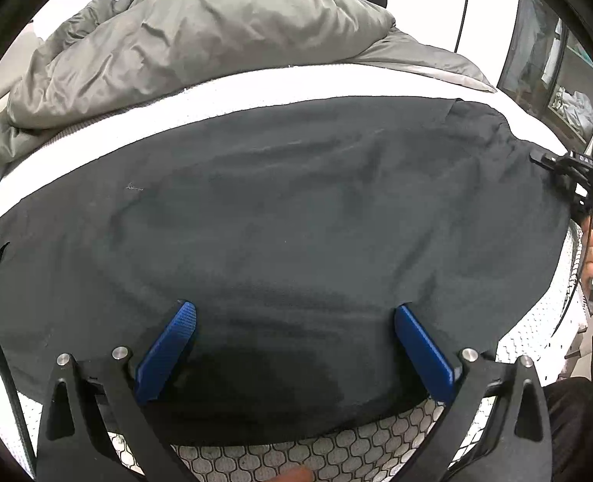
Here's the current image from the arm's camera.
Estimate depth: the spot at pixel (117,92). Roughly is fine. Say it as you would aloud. Twenty-nine centimetres.
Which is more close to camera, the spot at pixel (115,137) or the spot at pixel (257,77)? The spot at pixel (115,137).
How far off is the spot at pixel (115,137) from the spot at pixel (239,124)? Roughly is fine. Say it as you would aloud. Twenty-five centimetres.
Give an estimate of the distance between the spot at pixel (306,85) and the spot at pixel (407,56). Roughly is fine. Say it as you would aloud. Thirty-seven centimetres.
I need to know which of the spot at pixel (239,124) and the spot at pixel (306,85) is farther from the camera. The spot at pixel (306,85).
